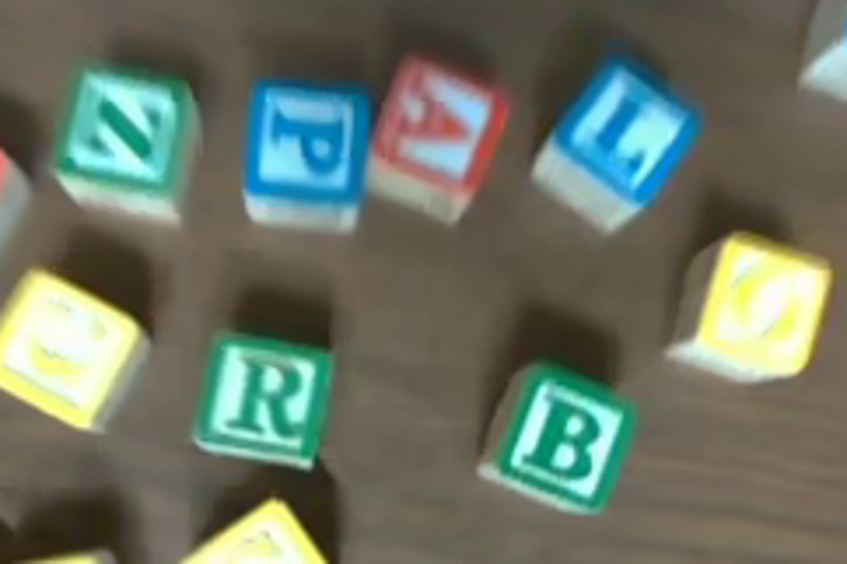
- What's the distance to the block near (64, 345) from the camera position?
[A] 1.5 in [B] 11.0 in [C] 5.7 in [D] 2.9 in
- [B]
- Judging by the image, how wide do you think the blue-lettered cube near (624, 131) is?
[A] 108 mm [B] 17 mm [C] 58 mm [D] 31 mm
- [D]
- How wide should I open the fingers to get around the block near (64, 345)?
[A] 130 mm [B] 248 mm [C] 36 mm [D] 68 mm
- [C]
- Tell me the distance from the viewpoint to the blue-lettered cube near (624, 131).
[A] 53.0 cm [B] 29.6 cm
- [B]
